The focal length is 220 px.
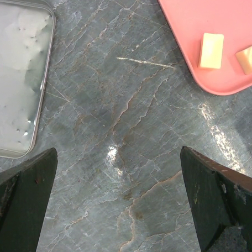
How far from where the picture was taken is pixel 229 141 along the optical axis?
24.7cm

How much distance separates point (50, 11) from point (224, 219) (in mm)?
269

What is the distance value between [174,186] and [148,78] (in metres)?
0.13

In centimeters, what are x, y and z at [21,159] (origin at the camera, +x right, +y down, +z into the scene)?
(-12.6, 4.1, 25.8)

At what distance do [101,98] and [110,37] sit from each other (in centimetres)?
7.1

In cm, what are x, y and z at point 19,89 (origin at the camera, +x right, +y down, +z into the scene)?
(-12.7, -4.4, 25.4)

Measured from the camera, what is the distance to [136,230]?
25.4 centimetres

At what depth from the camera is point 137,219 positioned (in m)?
0.25

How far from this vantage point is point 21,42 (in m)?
0.25

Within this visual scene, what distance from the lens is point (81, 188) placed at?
25.6cm

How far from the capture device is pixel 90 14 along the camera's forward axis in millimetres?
250

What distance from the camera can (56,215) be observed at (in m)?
0.26

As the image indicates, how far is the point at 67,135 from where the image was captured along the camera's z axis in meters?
0.26

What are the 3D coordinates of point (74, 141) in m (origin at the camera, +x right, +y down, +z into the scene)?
(-0.061, 0.018, 0.255)

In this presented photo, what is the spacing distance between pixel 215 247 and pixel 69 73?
22.2cm

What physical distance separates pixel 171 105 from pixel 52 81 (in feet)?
0.47

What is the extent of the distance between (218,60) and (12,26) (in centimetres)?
23.7

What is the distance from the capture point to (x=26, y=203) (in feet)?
0.33
